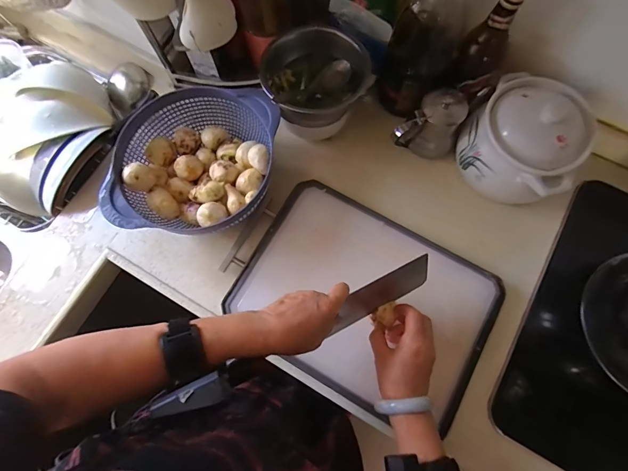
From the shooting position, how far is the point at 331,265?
56.2cm

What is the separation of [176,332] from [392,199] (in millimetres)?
414

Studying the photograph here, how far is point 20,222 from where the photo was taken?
64.9 centimetres

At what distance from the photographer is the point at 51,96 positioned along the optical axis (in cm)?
60.6

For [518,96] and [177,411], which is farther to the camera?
[518,96]

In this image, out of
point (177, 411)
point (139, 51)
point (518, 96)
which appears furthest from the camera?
point (139, 51)

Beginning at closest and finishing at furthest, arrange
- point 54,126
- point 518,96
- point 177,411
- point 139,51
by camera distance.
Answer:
point 177,411, point 518,96, point 54,126, point 139,51

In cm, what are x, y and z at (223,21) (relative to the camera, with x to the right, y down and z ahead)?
(-11.7, -27.6, 44.9)

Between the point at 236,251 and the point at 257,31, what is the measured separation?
0.359m

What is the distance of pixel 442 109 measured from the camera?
0.539m

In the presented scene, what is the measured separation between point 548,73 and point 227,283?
586mm

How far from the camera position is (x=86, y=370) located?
31.0 cm

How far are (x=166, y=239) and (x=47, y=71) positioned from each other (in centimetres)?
36.8

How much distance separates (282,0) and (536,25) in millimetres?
373

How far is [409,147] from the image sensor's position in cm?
61.7

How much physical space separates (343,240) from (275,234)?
0.112 meters

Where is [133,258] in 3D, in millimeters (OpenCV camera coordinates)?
(-306, 39, 588)

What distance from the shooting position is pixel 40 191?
0.579 meters

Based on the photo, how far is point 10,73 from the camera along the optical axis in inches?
27.16

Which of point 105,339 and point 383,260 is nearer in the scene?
point 105,339

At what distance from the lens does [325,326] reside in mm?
407

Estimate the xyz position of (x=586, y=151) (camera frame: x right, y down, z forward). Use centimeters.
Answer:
(38.6, -12.0, 49.2)

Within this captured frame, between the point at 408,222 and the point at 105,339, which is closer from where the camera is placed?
the point at 105,339
